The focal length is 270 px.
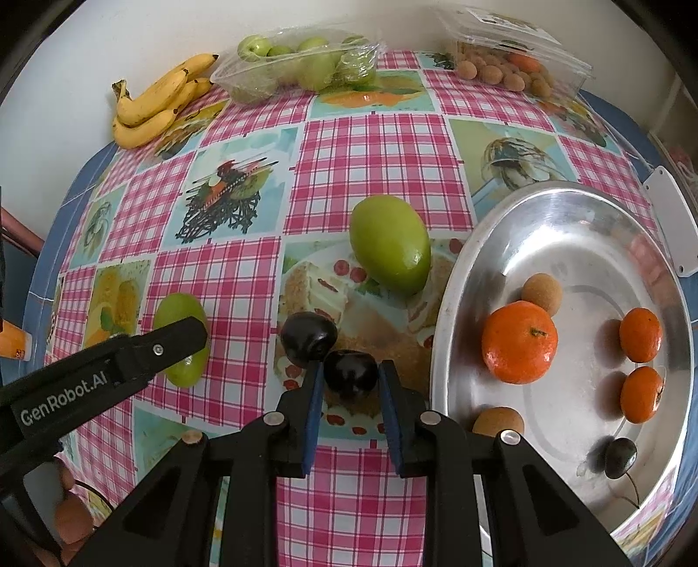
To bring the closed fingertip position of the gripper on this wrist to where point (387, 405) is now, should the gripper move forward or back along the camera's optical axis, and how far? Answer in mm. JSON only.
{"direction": "back", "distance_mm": 36}

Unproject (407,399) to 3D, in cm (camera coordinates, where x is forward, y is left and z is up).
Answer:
(8.8, -2.1, -3.5)

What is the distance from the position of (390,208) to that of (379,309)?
54mm

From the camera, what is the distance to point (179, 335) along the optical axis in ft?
0.359

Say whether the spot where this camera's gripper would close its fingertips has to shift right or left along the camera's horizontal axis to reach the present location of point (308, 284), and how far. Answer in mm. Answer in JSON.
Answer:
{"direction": "left", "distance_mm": 24}

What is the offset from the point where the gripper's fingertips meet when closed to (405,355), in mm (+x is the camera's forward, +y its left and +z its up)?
(6, -29, 8)

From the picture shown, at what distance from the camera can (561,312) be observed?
4.96 inches

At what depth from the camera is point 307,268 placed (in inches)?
6.25

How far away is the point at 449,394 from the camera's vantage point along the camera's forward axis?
100mm

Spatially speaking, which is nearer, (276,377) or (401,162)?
(276,377)

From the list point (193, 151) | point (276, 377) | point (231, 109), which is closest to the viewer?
point (276, 377)

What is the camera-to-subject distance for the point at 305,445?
0.068m

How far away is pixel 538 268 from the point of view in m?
0.134

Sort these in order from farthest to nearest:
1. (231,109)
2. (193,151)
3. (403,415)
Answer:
(231,109) > (193,151) > (403,415)

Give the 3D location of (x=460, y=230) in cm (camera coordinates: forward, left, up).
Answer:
(15.2, -7.0, 4.3)

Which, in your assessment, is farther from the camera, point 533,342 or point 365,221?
point 365,221

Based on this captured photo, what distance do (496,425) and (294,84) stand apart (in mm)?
333

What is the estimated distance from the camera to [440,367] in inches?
3.94

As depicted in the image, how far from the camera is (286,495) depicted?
119mm

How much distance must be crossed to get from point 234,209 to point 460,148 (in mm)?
181

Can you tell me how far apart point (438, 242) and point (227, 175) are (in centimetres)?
18.3

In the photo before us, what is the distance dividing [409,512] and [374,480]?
0.096 ft

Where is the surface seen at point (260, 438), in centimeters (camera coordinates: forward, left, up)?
(6.6, 2.5, -3.9)

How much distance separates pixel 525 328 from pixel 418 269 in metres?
0.057

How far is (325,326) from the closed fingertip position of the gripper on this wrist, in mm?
27

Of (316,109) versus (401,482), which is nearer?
(401,482)

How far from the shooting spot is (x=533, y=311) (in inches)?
3.97
